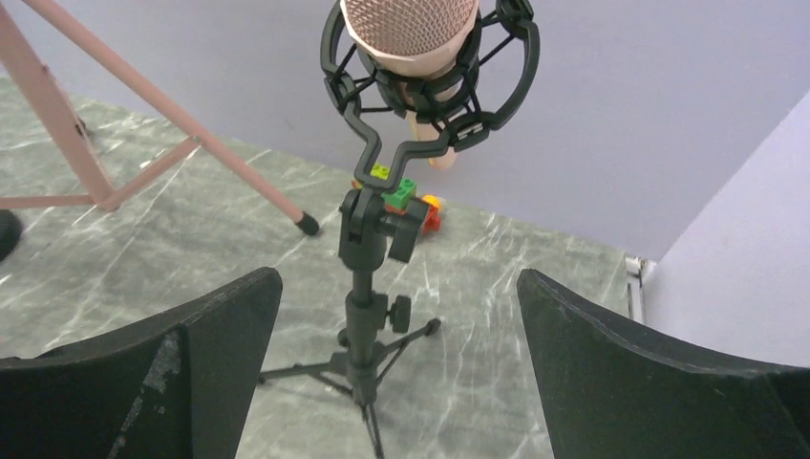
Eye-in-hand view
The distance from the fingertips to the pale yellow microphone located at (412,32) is 8 cm.
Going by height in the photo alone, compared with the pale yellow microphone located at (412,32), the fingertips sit lower.
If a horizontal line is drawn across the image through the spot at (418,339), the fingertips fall above it.
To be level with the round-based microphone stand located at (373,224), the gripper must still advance 3 cm.
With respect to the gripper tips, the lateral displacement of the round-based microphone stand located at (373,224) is 1 cm to the left.
